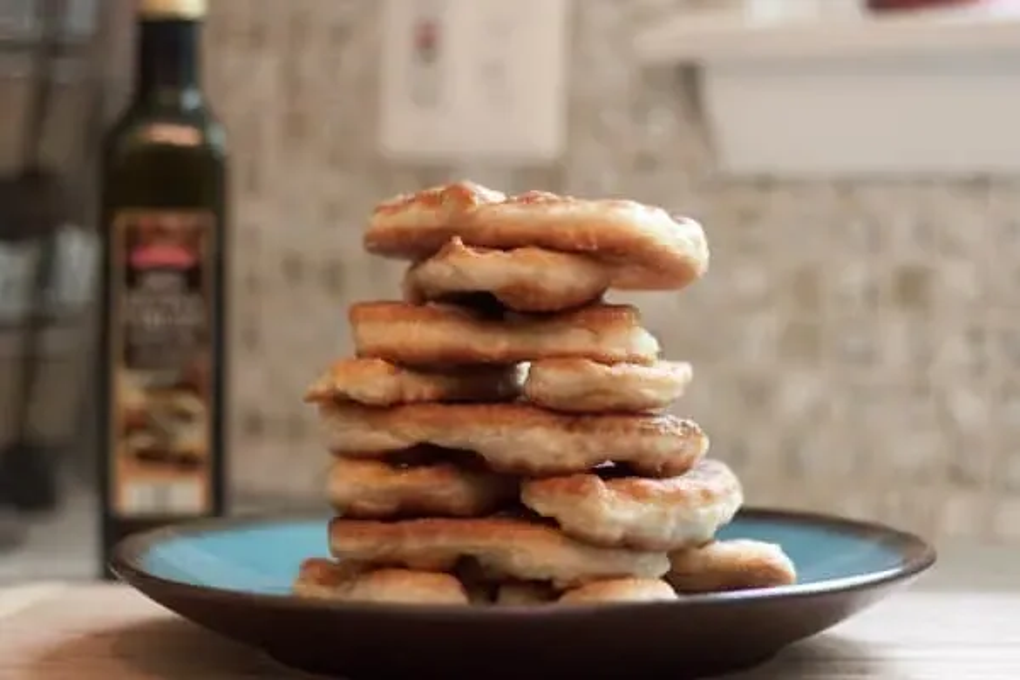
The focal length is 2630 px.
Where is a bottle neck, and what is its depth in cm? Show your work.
Location: (169, 63)
Endpoints: (167, 19), (170, 107)
Size in the image = sqrt((170 - 167)**2 + (107 - 19)**2) = 88 px
Actual size ~ 3.6 cm
Depth = focal length * actual size / size in the image = 2630 * 3.6 / 88 = 107.6 cm
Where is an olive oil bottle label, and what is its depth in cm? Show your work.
Location: (162, 361)
Endpoints: (158, 514), (162, 211)
Size in the image = sqrt((162 - 158)**2 + (514 - 211)**2) = 303 px
Actual size ~ 12.3 cm
Depth = focal length * actual size / size in the image = 2630 * 12.3 / 303 = 106.8 cm
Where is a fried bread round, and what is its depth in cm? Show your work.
Location: (519, 437)
Endpoints: (322, 424), (706, 447)
Size in the image = sqrt((706 - 322)**2 + (447 - 424)**2) = 385 px
Actual size ~ 11.7 cm
Depth = focal length * actual size / size in the image = 2630 * 11.7 / 385 = 79.9 cm
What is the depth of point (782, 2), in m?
1.29
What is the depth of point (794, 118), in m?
1.21
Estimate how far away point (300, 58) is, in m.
1.31
